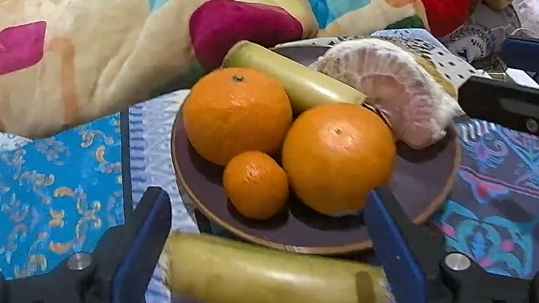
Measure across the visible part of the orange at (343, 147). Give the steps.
True size ≈ 6.1 cm
Opposite edges: (297, 197), (375, 114)
Apparent size = √((375 − 297)² + (197 − 114)²) = 114 px
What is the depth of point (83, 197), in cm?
20.5
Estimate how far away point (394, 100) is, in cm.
22.0
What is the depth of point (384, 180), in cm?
17.1
